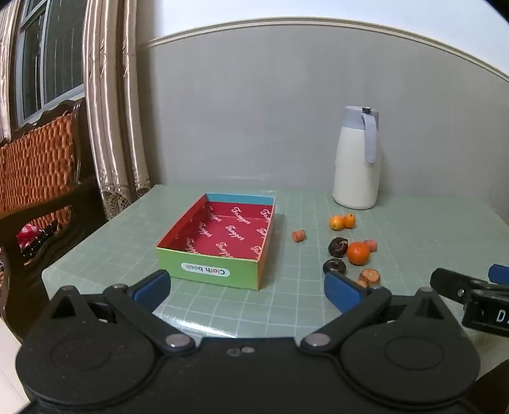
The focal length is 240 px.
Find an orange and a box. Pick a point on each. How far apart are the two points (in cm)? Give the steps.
Orange: at (358, 253), depth ≈ 37.0 cm
Box: at (218, 243), depth ≈ 45.9 cm
Offset across the image ≈ 24.5 cm
Depth offset = 45.9 - 37.0 = 8.9 cm
Total distance = √(offset across the image² + depth offset²) = √(24.5² + 8.9²) = 26.1 cm
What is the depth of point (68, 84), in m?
0.838
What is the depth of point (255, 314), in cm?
30.2
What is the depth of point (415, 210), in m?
0.562
